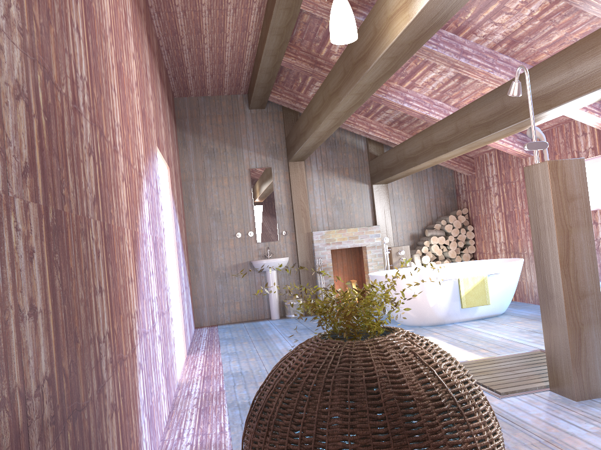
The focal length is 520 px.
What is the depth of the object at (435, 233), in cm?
846.1
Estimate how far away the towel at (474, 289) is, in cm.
599.1
